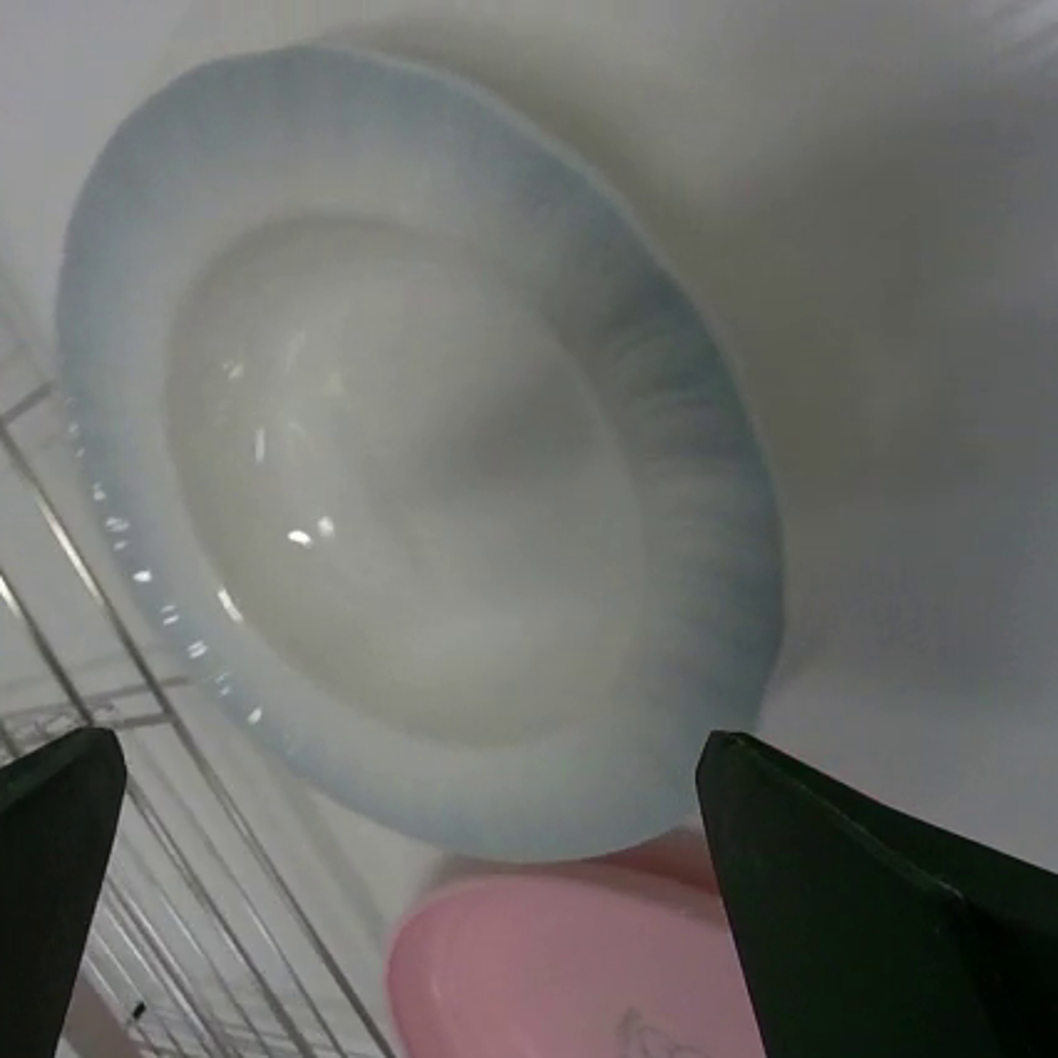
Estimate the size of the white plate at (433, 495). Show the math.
Actual span ≈ 19.7 cm
Opposite edges: (164, 90), (672, 826)
Span in the image = √((672 − 164)² + (826 − 90)²) = 894 px
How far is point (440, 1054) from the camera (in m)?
0.350
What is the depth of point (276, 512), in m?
0.276
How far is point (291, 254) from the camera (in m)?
0.224
